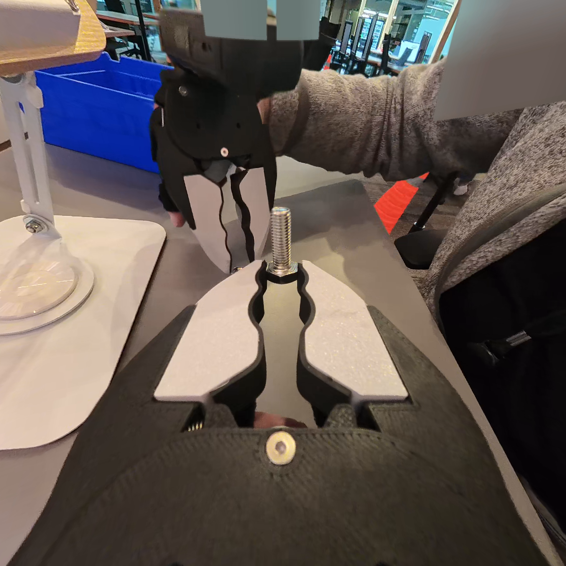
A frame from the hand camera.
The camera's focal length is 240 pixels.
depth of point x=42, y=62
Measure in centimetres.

~14.3cm

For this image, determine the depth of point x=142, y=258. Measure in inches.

~9.7in

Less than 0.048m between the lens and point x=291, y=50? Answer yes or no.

no

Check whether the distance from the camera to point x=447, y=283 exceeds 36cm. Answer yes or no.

no

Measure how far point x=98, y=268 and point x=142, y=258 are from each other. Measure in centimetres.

~3.9cm

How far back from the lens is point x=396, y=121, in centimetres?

~31.4cm

